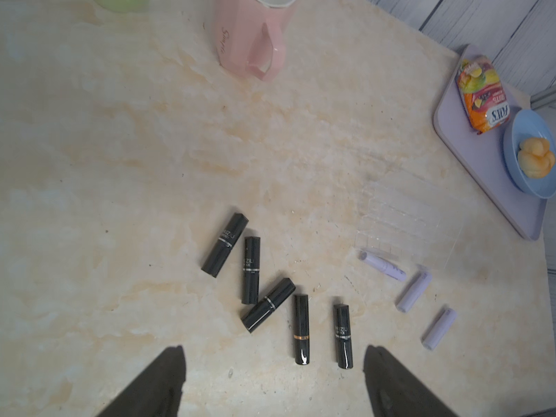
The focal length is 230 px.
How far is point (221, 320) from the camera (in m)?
0.271
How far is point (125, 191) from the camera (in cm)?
25.2
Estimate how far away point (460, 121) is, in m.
0.479
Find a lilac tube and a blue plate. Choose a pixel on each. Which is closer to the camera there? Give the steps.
Lilac tube: at (418, 287), depth ≈ 37.4 cm
Blue plate: at (527, 125), depth ≈ 53.4 cm
Compare the depths: 37.4 < 53.4
Closer: lilac tube
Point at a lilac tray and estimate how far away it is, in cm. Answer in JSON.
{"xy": [476, 149], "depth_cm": 48.4}
